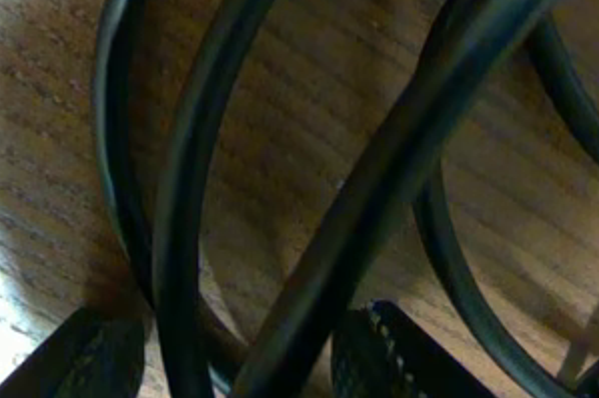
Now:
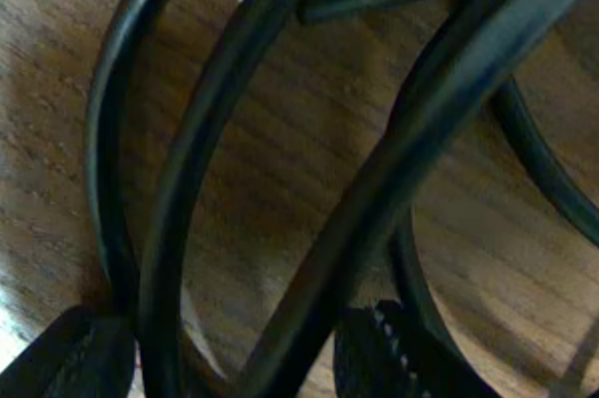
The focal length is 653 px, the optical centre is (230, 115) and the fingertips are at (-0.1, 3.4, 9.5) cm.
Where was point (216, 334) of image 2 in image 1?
[234, 282]
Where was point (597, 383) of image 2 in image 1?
out of view
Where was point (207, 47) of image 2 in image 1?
out of view
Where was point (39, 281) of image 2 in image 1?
[48, 225]
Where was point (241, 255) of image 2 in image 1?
[262, 200]
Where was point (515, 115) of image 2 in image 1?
[552, 56]
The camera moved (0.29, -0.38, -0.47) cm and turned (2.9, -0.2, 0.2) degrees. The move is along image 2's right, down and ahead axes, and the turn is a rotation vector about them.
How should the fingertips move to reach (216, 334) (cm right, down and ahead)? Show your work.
Same point in image 1: (234, 282)
Lens distortion: small
Corrected for the turn = (234, 282) rotated by (-2.9, 0.2, -0.2) degrees = (237, 318)
Parallax in x = 237 - 216 = 21 px
Pixels from centre = 237 - 230 = 7 px
Depth = (focal length × move right - pixels from centre × move ahead) / parallax = (653 × 0.29 - 7 × (-0.47)) / 21 = (189.37 - (-3.29)) / 21 = 192.66 / 21 = 9.2 cm
Right of the camera = (x - centre x) × depth / focal length = (216 - 230) × 9.2 / 653 = -0.2 cm
Down from the camera = (y - centre y) × depth / focal length = (334 - 115) × 9.2 / 653 = 3.1 cm
From the fingertips = (right, down, depth) - fingertips = (-0.2, 3.1, 9.2) - (-0.1, 3.4, 9.5) = (-0.1, -0.3, -0.3) cm
Would closing now pinch that exact spot? yes
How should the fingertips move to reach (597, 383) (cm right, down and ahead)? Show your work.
Same point in image 1: out of view, so can't triangulate
Depth ≈ 11.7 cm
Right of the camera ≈ 6.7 cm
Down from the camera ≈ 4.9 cm
From the fingertips = (right, down, depth) - fingertips = (6.7, 4.9, 11.7) - (-0.1, 3.4, 9.5) = (6.8, 1.5, 2.2) cm
Would closing now pinch that exact spot? no
